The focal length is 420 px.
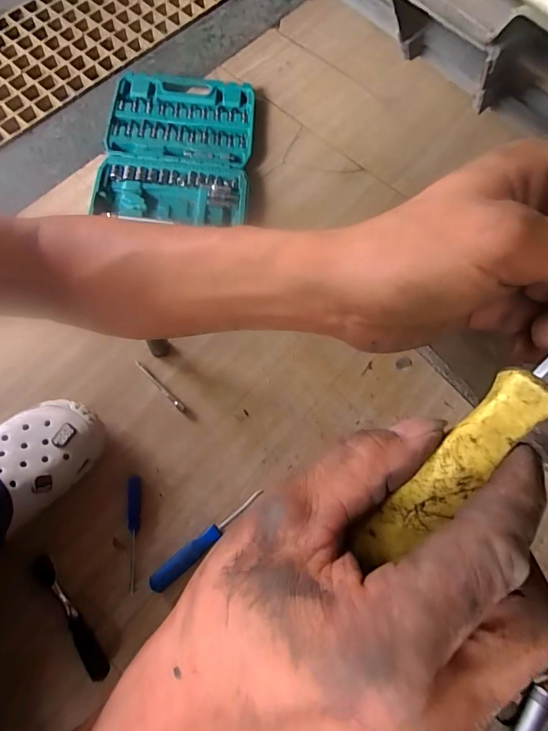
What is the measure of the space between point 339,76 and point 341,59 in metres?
0.038

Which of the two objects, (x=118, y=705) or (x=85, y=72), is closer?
(x=118, y=705)

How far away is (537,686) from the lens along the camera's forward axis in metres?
0.523

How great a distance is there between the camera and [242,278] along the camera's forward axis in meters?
0.215

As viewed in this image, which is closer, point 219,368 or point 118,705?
point 118,705

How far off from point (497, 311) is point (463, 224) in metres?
0.064

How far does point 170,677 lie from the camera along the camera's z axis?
0.143 metres

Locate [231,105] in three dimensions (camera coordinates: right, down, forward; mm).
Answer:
(-78, -463, 714)

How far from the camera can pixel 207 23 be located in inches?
31.46

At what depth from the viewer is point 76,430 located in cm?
49.5

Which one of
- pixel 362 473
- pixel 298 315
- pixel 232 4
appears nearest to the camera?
pixel 362 473

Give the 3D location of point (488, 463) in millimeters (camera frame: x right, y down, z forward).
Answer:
(69, 31, 149)

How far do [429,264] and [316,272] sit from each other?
0.047m

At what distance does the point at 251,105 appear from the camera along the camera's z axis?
721 millimetres

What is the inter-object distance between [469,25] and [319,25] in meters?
0.656

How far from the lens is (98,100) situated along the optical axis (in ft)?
2.320

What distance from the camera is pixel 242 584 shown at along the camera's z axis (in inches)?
5.30

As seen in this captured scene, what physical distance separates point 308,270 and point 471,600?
0.129 meters

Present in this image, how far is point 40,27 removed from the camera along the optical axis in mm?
730

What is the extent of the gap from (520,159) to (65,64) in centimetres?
87.6

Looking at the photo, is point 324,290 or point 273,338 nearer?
point 324,290

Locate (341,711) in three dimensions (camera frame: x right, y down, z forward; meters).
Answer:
(0.016, 0.084, 0.112)

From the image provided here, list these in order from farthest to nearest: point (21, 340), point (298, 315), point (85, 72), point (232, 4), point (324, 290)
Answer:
point (232, 4) > point (85, 72) > point (21, 340) > point (298, 315) > point (324, 290)
